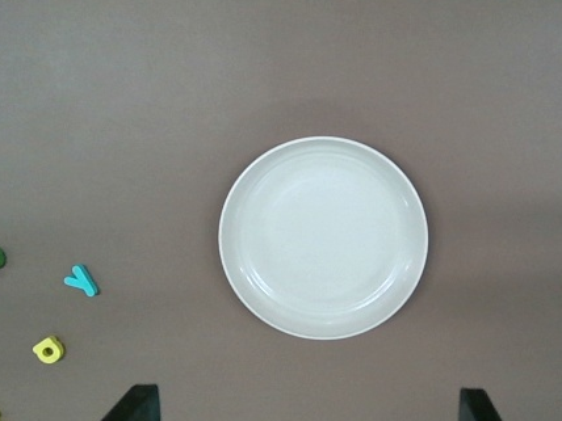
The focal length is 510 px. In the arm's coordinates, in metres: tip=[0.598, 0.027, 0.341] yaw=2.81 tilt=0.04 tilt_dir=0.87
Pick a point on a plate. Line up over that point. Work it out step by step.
Plate: pixel (324, 231)
Where the gripper would land: (337, 222)
Offset right in the picture ≈ -0.013 m
Offset up in the picture ≈ -0.010 m
Picture right, in the arm's axes = (cos(yaw), sin(yaw)) = (cos(2.81), sin(2.81)) = (-0.946, 0.326)
Picture up, in the arm's axes = (-sin(yaw), cos(yaw)) = (-0.326, -0.946)
Move = offset right × picture right + offset up × picture up = -0.013 × (-0.946, 0.326) + (-0.010) × (-0.326, -0.946) = (0.016, 0.005) m
Target = tip + move = (0.598, 0.027) + (0.016, 0.005) = (0.614, 0.032) m
Distance to move = √(0.016² + 0.005²) = 0.017 m
Lined up already (within 0.02 m)? 0.017 < 0.02, so yes
